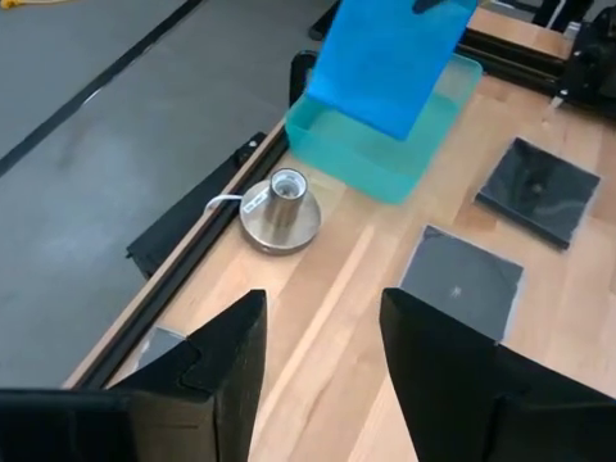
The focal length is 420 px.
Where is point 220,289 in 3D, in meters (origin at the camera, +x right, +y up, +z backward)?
(-0.101, -0.067, -0.469)

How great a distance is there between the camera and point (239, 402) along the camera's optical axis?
7.5 cm

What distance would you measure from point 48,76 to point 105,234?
0.942 m

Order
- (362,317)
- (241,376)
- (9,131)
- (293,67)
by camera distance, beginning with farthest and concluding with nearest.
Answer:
(9,131)
(293,67)
(362,317)
(241,376)

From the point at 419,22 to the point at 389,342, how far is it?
0.454 metres

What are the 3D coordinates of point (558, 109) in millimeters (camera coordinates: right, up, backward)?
(388, 188, -676)

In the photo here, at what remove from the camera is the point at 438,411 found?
0.248 ft

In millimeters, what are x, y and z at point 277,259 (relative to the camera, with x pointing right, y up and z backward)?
(-37, -35, -496)

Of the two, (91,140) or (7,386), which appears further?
(91,140)

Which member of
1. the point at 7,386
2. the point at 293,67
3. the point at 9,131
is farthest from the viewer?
the point at 9,131

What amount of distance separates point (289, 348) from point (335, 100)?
0.977 feet

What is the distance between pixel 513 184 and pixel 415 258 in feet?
0.617

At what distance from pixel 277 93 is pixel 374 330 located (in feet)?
5.229

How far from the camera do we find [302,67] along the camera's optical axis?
65.9cm

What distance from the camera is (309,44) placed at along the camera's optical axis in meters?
2.058

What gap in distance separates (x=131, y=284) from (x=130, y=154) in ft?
1.885

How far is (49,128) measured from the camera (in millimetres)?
1654

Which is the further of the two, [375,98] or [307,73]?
[307,73]

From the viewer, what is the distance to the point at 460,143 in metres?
0.621

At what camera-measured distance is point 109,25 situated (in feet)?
6.672

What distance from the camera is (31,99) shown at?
1.733 meters

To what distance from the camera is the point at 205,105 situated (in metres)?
1.796

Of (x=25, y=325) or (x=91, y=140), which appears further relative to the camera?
(x=91, y=140)
